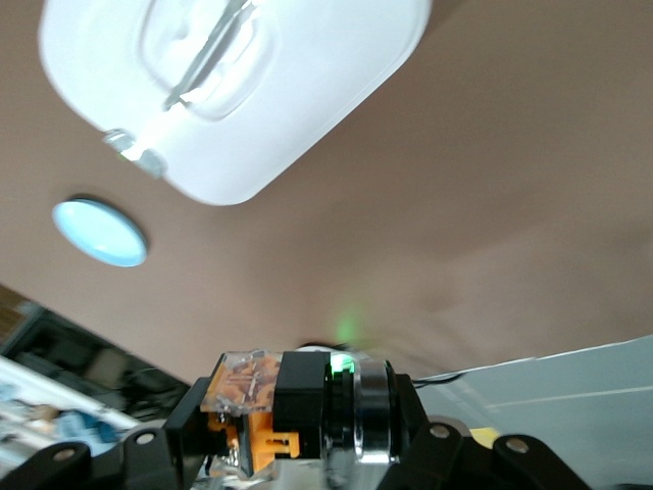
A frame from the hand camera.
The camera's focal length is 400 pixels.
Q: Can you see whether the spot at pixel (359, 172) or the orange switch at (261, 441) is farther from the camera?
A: spot at pixel (359, 172)
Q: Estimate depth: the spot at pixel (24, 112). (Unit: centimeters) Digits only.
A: 62.9
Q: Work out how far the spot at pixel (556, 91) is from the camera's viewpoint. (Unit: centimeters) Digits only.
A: 42.6
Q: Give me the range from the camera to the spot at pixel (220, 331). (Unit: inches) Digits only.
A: 40.8
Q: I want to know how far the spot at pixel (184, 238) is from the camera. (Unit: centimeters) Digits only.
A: 77.8
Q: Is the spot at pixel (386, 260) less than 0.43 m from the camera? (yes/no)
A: No
